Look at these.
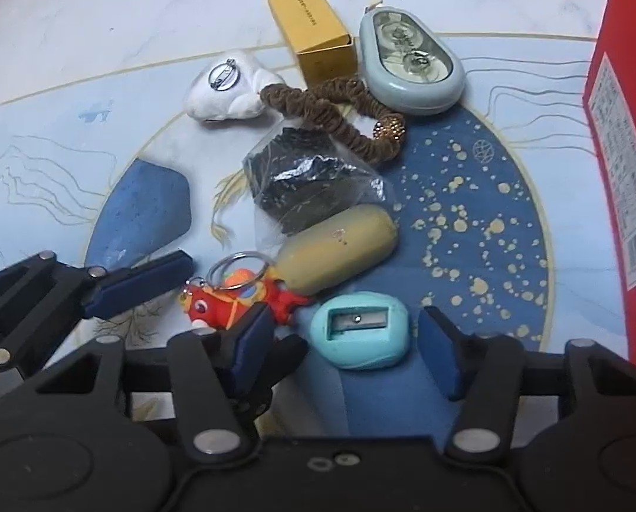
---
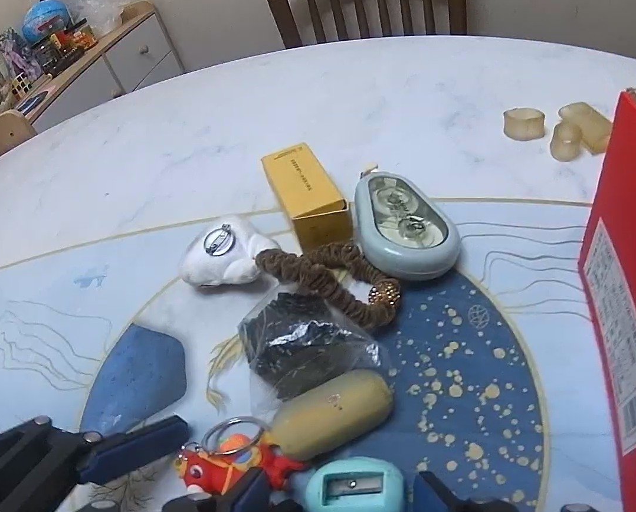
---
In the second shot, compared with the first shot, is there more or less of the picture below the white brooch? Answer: Less.
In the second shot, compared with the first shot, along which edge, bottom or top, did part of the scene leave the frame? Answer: Bottom.
